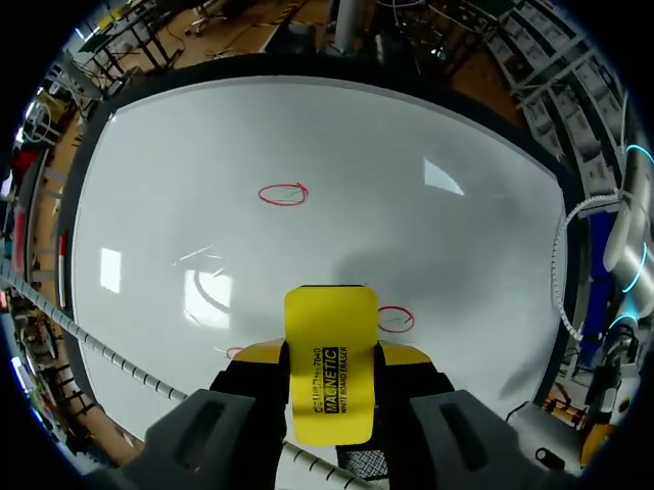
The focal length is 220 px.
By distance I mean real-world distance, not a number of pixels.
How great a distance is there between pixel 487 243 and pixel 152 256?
0.373 m

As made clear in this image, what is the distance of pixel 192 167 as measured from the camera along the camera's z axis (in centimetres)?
17.9

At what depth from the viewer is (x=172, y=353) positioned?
16.6cm

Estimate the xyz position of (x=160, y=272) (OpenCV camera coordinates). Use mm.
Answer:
(-177, 23, 171)

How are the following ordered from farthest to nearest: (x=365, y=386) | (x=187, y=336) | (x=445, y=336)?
(x=445, y=336) > (x=187, y=336) > (x=365, y=386)

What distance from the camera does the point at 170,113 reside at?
0.178m

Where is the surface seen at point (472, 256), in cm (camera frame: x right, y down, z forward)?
(15.4, 0.8, 20.0)

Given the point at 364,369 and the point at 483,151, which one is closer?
the point at 364,369

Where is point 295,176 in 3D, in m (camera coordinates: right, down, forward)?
(-0.033, -0.068, 0.188)

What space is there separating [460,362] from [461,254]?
12.7 cm

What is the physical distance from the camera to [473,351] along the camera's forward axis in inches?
7.67

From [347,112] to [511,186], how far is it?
0.791 ft

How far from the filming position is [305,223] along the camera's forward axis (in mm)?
186

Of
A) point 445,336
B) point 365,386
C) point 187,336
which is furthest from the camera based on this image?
point 445,336

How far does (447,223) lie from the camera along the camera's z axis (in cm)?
19.9

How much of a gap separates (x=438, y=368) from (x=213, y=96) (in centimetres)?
41.5

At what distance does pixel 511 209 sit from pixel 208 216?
359 mm

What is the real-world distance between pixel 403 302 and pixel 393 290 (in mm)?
16

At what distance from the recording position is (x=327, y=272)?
186 millimetres

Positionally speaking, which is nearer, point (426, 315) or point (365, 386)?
point (365, 386)

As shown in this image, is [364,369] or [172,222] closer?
[364,369]

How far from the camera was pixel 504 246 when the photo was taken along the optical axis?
0.206 metres

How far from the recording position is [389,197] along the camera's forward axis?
0.639 feet
